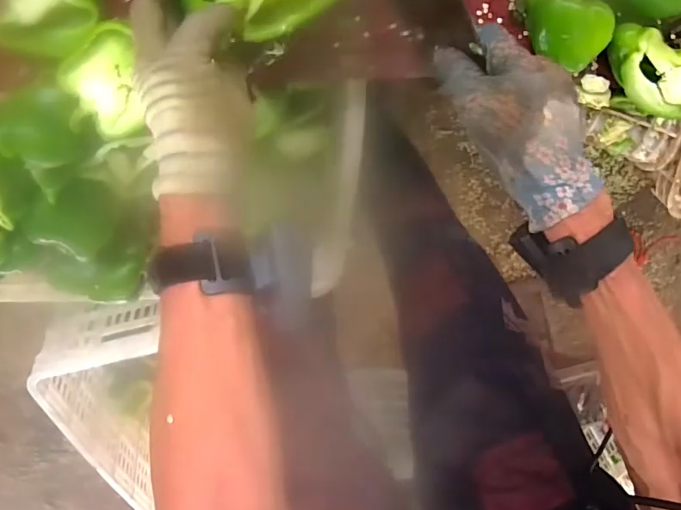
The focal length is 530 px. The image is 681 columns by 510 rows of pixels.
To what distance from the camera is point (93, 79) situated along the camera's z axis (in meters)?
0.334

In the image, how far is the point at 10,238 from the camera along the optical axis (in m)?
0.441

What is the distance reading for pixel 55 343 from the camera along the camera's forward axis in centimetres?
68.3

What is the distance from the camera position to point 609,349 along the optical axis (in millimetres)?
276

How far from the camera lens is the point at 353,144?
0.486 m
